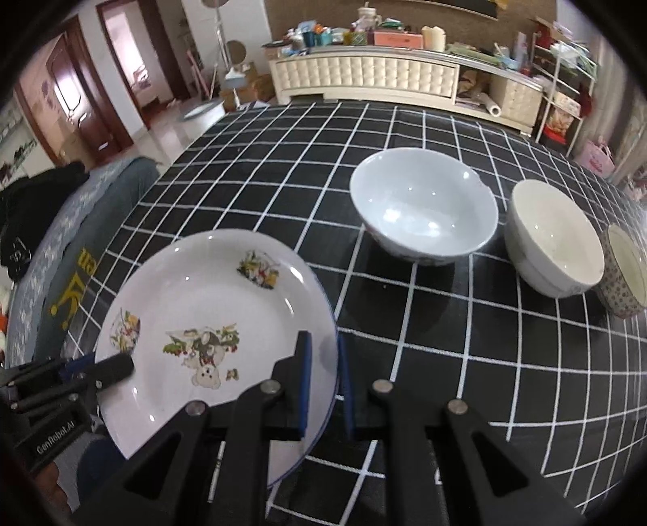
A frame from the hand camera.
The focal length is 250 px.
The estimated depth of the spot at x=458, y=274 from the camera is 18.3 cm.
Measured from the camera, the spot at x=139, y=252 is 24.6 cm away.
Of the pair the spot at x=117, y=270 and the spot at x=469, y=242, the one farther out is the spot at x=117, y=270.
By my estimate, the spot at x=226, y=296 is 16.9 cm from the camera.
The range from the camera to the spot at x=417, y=200 is 19.5 cm.
Relative to the camera, the spot at x=395, y=139 sits at a depth of 29.2 cm.
The distance separating the spot at x=469, y=242 and the spot at x=139, y=252 is roughly 34.7 cm.
A string stretched from the spot at x=395, y=139 to the spot at x=117, y=270 would measure 40.9 cm.
